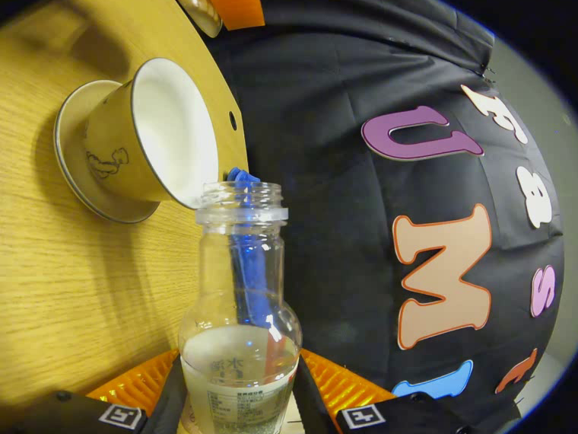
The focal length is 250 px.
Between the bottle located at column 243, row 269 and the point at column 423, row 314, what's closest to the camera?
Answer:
the bottle located at column 243, row 269
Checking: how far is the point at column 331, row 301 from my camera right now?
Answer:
54.7 cm
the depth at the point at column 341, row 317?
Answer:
53.3 cm
